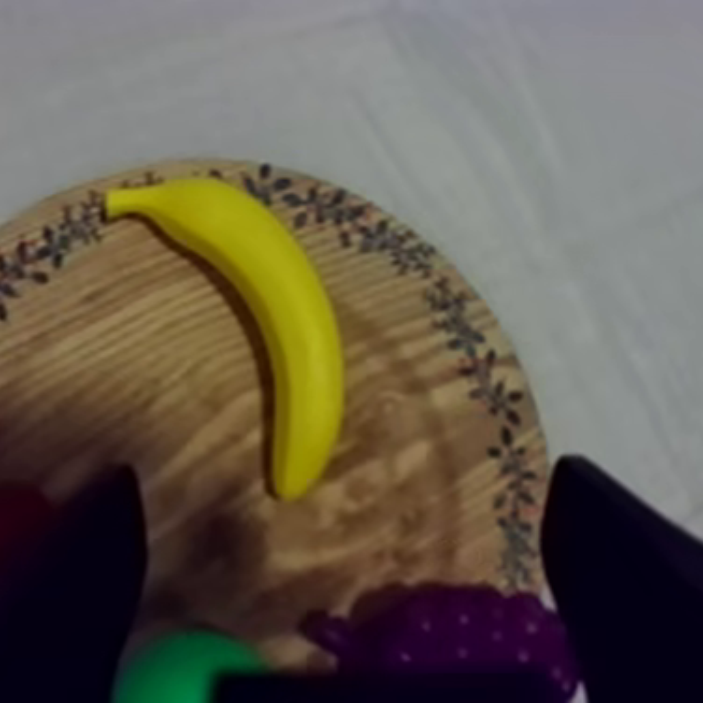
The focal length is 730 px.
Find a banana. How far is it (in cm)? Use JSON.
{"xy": [268, 318], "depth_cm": 30.4}
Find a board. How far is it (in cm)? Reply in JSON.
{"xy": [111, 365], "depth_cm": 31.6}
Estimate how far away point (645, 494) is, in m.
0.379
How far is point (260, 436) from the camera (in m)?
0.330
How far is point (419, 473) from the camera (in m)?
0.346
